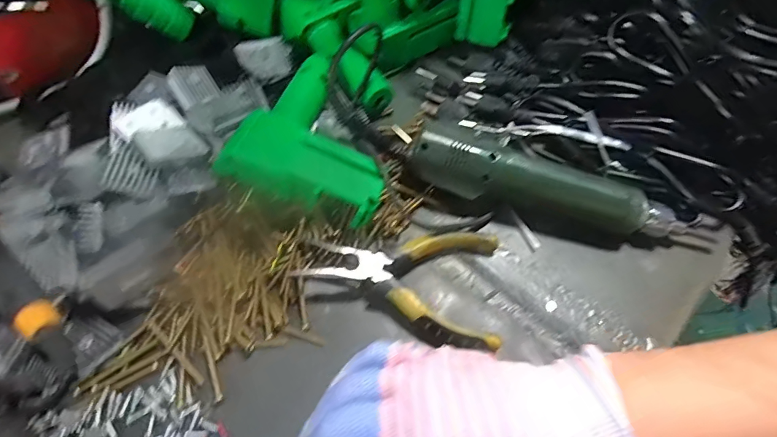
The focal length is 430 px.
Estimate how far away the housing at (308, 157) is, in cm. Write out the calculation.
Opposite edges: (254, 111), (364, 224)
Physical size parallel to the image plane ≈ 12.0 cm
Apparent size = √((364 - 254)² + (224 - 111)²) = 158 px
Distance from the camera = focal length × physical size / apparent size = 430 × 12.0 / 158 = 32.7 cm
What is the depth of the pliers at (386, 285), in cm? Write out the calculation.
Opposite edges: (306, 241), (498, 241)
Physical size parallel to the image plane ≈ 14.1 cm
Apparent size = 498 - 306 = 192 px
Distance from the camera = focal length × physical size / apparent size = 430 × 14.1 / 192 = 31.6 cm
